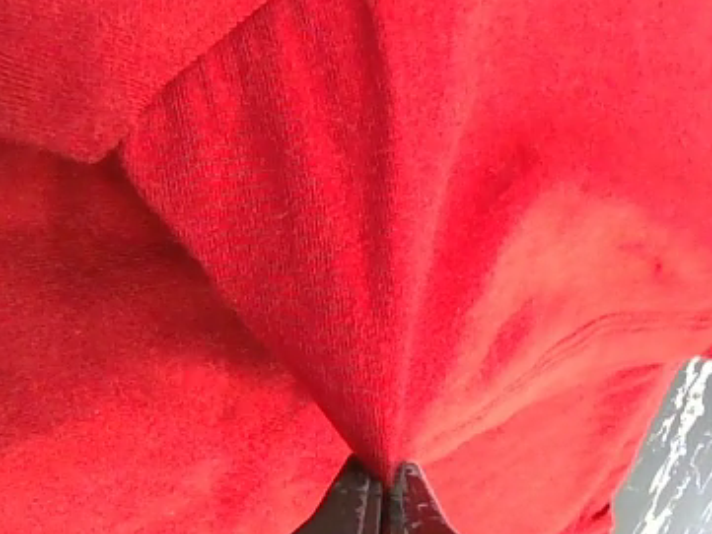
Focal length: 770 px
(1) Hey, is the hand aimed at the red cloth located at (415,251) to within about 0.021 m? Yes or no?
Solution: no
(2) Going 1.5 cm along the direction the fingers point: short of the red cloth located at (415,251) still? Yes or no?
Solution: yes
